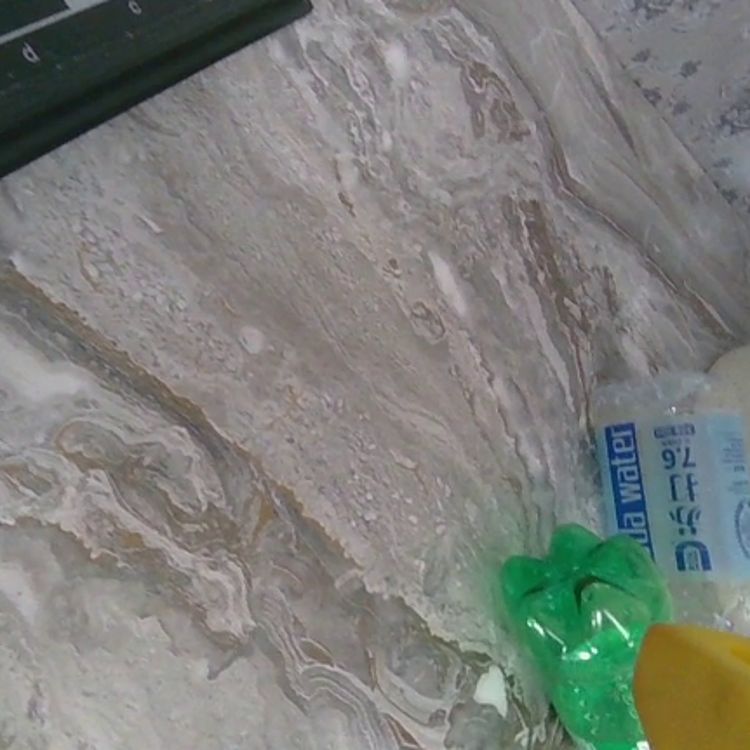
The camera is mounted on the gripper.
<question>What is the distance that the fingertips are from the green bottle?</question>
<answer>~201 millimeters.</answer>
